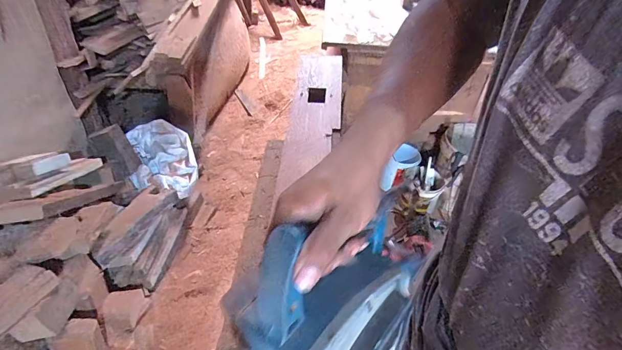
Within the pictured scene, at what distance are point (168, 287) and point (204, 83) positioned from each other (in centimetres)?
117.6

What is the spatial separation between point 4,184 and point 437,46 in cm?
114.2

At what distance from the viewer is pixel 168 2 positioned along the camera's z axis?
174.3cm

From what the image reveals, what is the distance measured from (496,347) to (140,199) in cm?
122.8

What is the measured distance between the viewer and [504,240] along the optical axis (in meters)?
0.270

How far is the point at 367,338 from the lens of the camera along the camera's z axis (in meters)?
0.306

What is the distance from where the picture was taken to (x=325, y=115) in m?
0.724

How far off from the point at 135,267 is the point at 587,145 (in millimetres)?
1262

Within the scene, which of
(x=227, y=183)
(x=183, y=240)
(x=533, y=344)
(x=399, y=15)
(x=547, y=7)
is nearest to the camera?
(x=547, y=7)

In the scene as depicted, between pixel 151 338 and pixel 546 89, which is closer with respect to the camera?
pixel 546 89

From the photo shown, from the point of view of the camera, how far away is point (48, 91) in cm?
125.5

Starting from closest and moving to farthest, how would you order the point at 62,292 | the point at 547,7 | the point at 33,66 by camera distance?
the point at 547,7 < the point at 62,292 < the point at 33,66

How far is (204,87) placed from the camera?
204.5 centimetres

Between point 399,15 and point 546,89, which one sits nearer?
point 546,89

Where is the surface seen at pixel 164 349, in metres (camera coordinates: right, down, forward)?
(-0.407, 0.487, 1.022)

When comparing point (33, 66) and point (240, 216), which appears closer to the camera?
point (33, 66)

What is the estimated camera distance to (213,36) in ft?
6.648

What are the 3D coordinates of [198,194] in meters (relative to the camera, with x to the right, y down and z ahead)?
(-0.524, 0.090, 1.712)

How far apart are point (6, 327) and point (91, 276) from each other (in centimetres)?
23.8

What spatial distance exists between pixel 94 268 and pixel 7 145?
47.6cm

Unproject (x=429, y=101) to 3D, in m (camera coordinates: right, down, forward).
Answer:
(0.123, -0.076, 0.379)

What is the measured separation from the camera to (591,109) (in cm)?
19.3

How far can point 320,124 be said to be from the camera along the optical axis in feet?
2.323
